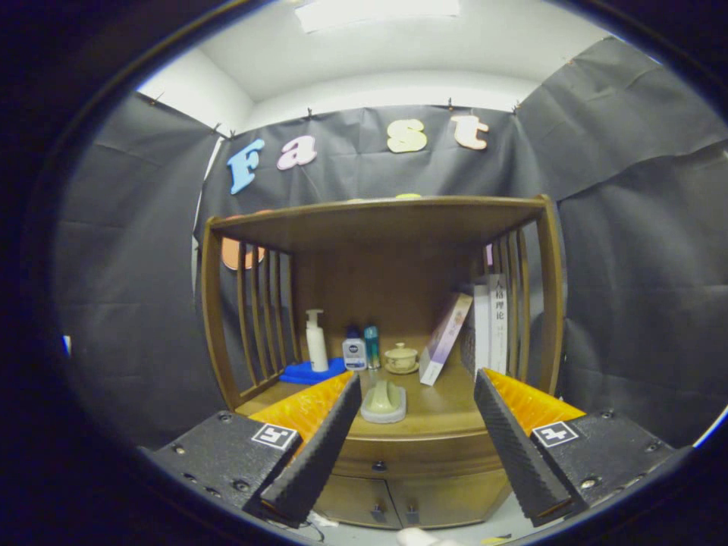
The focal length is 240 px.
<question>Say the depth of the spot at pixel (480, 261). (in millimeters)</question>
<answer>603 millimeters</answer>
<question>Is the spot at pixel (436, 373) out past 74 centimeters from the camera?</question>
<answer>no</answer>
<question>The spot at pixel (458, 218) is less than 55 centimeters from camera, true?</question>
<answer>yes</answer>
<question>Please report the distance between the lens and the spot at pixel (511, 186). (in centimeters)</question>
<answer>95.7 centimeters</answer>
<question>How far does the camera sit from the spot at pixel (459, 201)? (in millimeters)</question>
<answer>301 millimeters</answer>
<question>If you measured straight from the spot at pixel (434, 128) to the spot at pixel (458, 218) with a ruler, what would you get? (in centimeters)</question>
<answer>107.3 centimeters</answer>
